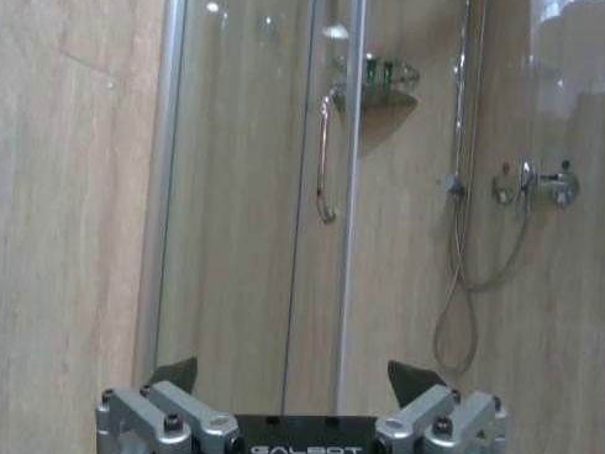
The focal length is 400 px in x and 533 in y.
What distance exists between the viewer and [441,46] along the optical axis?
1384mm

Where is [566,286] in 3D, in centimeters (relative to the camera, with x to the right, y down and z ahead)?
(69.7, 12.0, 111.7)

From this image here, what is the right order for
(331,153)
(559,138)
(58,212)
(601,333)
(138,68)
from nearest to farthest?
1. (331,153)
2. (58,212)
3. (138,68)
4. (601,333)
5. (559,138)

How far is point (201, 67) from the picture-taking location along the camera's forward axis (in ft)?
2.745

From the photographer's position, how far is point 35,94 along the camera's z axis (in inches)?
26.10

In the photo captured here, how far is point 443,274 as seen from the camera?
130.2cm

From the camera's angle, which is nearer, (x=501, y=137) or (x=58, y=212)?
(x=58, y=212)

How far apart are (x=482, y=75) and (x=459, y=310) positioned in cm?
54.9

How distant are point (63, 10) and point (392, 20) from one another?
44.52 inches

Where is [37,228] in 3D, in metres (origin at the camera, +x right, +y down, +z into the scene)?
(-0.463, 0.002, 0.671)

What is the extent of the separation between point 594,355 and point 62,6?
1.337 m

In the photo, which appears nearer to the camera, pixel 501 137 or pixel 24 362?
pixel 24 362

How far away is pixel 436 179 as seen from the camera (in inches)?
53.02

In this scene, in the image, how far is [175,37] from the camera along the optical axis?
849 mm

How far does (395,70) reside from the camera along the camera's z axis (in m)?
1.425

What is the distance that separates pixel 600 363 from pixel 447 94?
27.95 inches

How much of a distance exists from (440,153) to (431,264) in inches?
10.77

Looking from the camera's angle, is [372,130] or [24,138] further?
[372,130]

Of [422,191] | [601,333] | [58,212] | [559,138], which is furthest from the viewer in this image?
[422,191]

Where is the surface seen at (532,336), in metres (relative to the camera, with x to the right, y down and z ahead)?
(0.632, 0.226, 1.150)

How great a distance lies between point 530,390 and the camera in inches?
44.77

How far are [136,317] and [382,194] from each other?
0.920 m

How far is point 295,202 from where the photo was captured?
0.639 m
